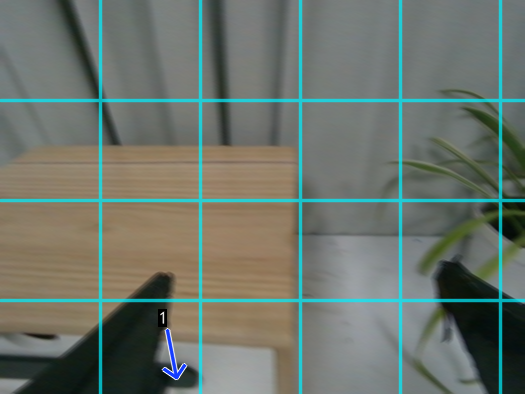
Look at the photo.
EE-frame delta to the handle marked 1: 0.066 meters to the left, 0.143 meters down, 0.054 meters forward.
